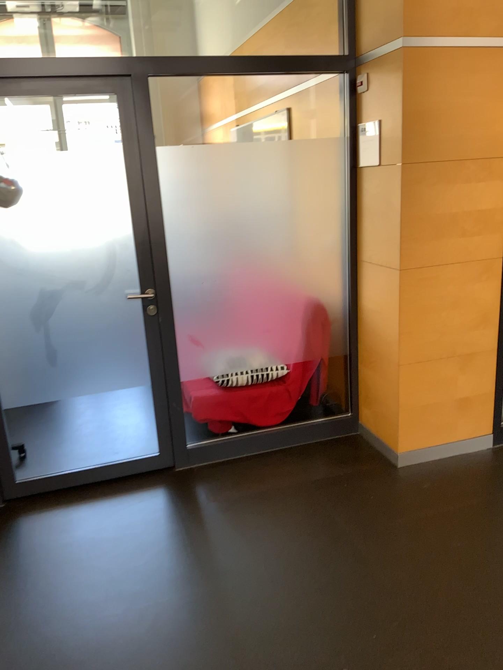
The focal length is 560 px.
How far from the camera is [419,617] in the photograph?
1.99m

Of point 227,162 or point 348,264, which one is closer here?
point 227,162

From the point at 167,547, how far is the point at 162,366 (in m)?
0.94

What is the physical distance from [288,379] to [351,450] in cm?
55

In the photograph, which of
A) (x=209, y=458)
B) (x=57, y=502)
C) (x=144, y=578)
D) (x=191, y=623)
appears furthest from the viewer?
(x=209, y=458)

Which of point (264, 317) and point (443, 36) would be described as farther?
point (264, 317)

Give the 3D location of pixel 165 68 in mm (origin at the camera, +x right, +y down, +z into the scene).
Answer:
(-409, -1245, 2666)

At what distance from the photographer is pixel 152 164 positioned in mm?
2738

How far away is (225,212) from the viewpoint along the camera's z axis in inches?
115

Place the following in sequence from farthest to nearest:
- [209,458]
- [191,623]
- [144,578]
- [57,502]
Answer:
1. [209,458]
2. [57,502]
3. [144,578]
4. [191,623]

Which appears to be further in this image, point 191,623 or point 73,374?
point 73,374

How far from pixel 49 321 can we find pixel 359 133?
1844mm

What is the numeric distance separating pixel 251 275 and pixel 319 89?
120cm

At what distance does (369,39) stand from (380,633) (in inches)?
99.8

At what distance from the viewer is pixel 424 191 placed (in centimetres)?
268

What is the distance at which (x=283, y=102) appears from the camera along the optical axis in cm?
383

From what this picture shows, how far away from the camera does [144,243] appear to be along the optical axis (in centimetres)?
282

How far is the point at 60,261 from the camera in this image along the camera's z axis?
2750 mm

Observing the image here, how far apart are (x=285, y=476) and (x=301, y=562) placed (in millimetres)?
713

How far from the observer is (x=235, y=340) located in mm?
3111

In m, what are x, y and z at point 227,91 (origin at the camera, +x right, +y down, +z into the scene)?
(-0.19, -1.96, 4.63)

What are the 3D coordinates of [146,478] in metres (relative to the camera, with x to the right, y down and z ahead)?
(-0.57, 0.83, 3.04)

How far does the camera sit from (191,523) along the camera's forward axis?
263 cm
